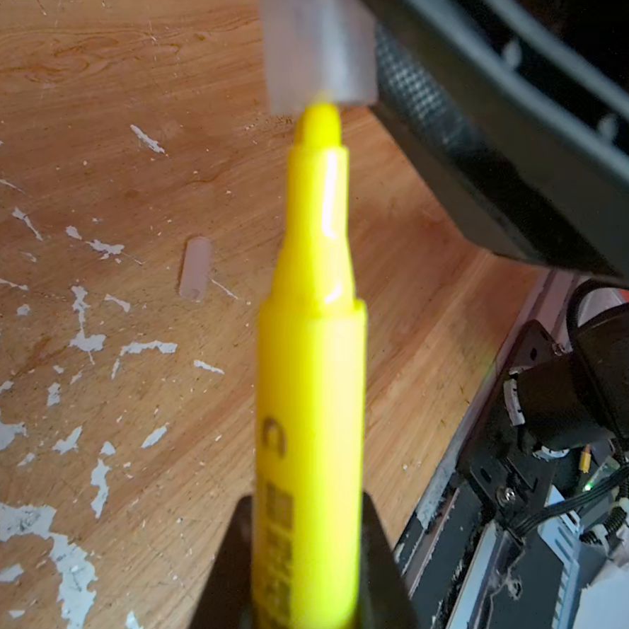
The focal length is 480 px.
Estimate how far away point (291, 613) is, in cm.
6.1
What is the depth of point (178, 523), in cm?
23.2
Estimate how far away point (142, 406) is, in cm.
25.0
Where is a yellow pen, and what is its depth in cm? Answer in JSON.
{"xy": [313, 315], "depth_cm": 5.7}
